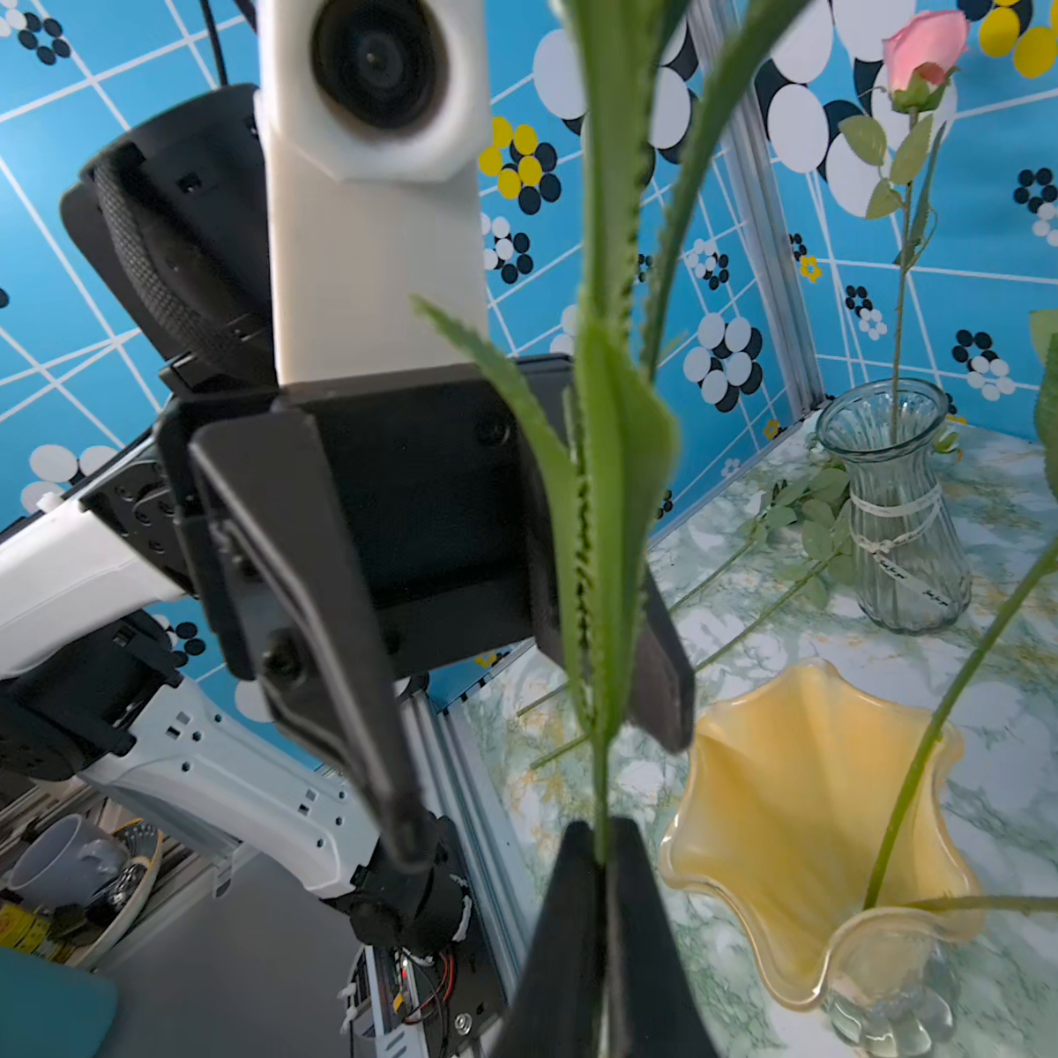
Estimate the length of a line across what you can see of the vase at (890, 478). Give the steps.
Actual span ≈ 21.4 cm
Edges: (878, 382), (910, 633)
Span in pixels = √((910 - 878)² + (633 - 382)²) = 253 px
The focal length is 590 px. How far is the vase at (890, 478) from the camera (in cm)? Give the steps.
Depth = focal length · actual span / span in pixels = 590 · 21.4 / 253 = 49.9 cm
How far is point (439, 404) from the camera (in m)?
0.136
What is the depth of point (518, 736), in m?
0.677
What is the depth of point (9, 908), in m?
0.708
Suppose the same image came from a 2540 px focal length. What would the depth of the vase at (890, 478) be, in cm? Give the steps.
Depth = focal length · actual span / span in pixels = 2540 · 21.4 / 253 = 214.8 cm
